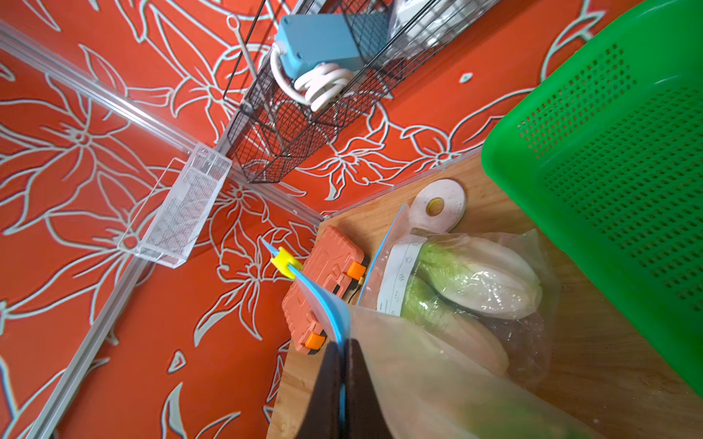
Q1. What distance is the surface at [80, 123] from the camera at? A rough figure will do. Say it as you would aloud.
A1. fifty-eight centimetres

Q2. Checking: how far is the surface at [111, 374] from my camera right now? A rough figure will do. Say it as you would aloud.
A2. fifty-one centimetres

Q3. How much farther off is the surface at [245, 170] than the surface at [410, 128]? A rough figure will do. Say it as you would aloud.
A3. twenty-five centimetres

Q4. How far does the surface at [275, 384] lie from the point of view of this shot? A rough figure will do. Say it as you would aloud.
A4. seventy centimetres

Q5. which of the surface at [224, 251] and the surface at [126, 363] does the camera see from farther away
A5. the surface at [224, 251]

